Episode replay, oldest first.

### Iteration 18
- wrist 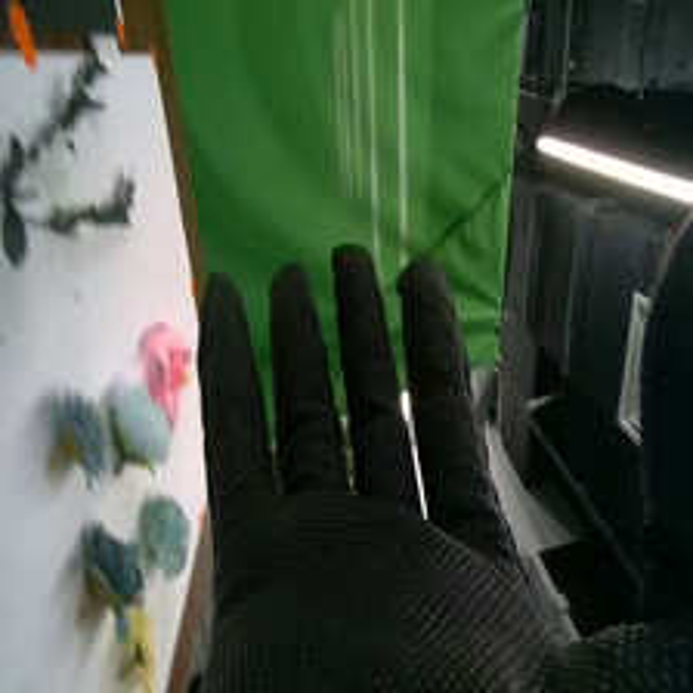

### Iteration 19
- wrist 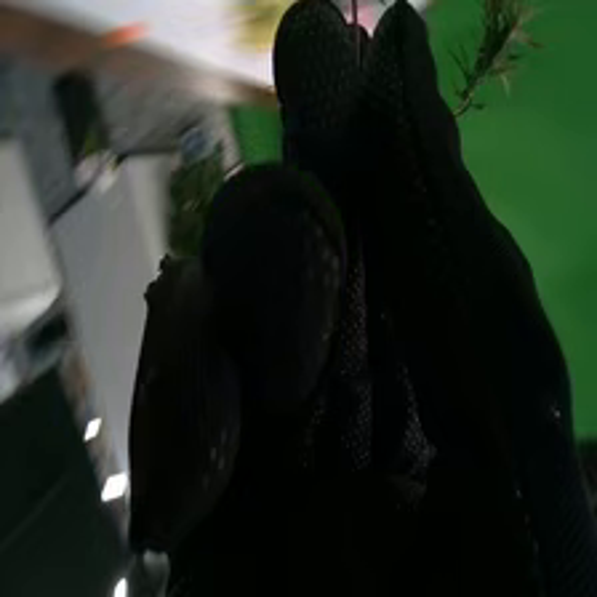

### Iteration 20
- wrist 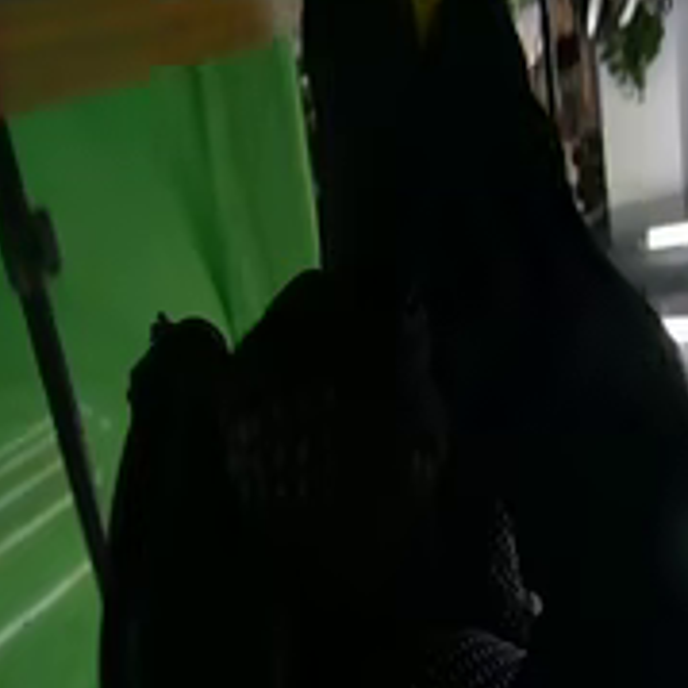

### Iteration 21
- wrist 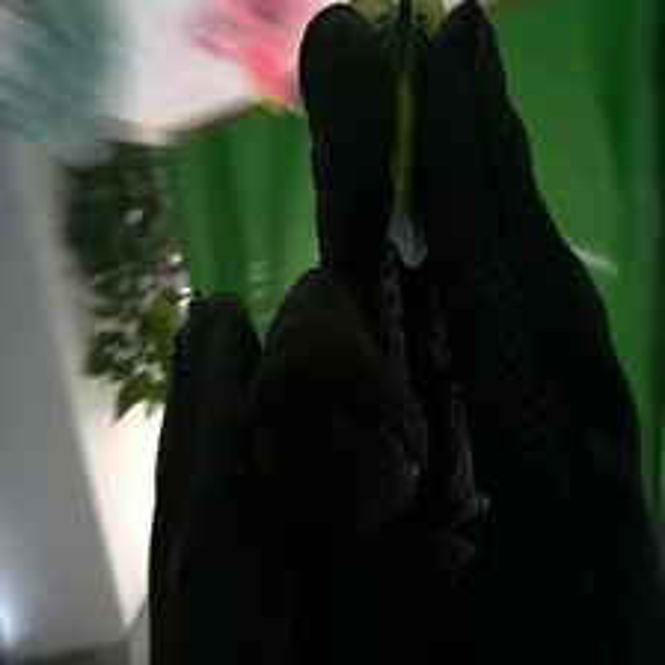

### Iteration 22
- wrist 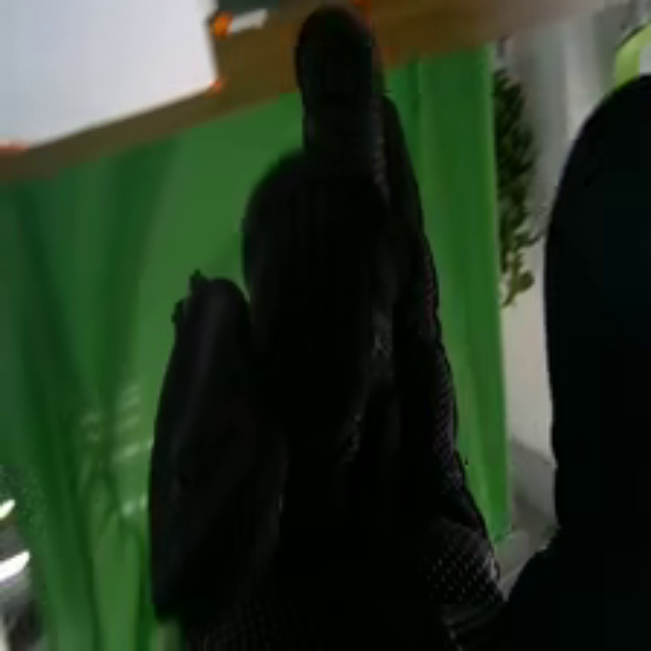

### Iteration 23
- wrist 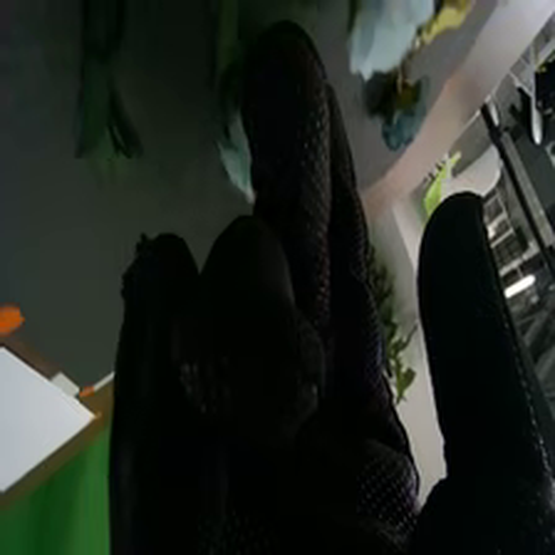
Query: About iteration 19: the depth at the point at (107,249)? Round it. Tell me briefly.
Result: About 284 cm.
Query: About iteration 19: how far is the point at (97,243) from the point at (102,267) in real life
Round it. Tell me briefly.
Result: roughly 13 cm
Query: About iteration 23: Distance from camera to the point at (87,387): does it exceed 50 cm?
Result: No.
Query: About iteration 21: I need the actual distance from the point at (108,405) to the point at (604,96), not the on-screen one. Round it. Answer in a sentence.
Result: I get 327 cm.
